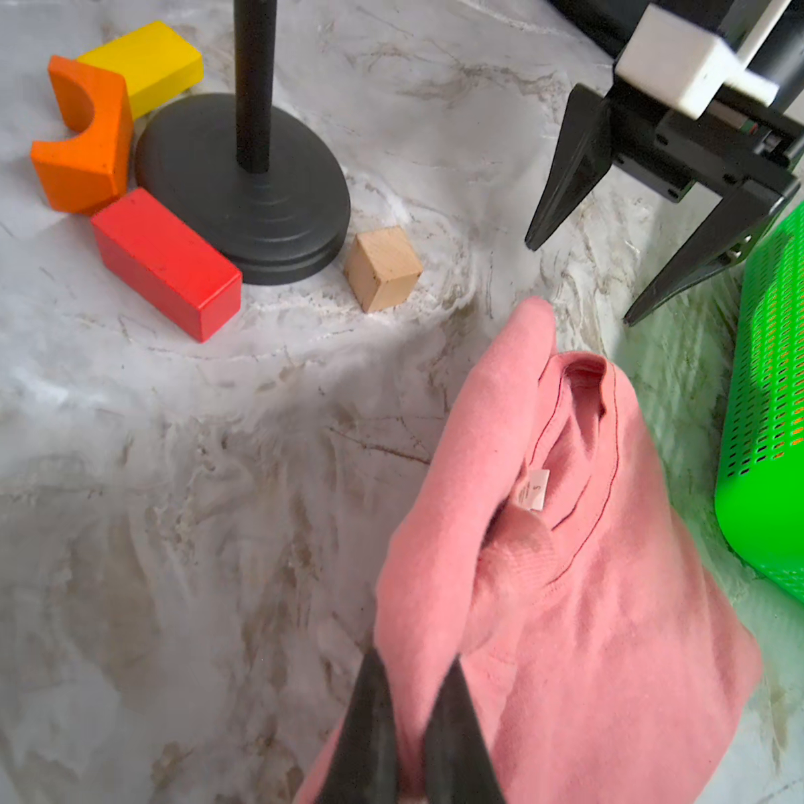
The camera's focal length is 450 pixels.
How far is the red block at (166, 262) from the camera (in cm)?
19.5
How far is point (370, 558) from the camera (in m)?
0.213
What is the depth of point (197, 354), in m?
0.214
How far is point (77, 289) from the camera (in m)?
0.204
